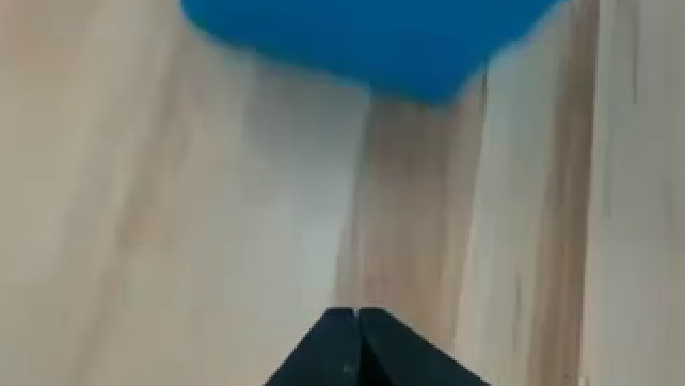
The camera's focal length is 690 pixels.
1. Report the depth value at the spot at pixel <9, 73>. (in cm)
Close to 22.9 centimetres.
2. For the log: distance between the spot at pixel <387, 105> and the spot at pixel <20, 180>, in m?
About 0.130 metres apart.
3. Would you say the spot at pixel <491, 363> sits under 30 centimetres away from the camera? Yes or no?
Yes
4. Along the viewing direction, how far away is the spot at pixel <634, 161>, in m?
0.272 metres.
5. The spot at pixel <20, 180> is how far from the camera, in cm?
It's 21.7 centimetres away.
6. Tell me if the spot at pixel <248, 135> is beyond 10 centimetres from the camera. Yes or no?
Yes
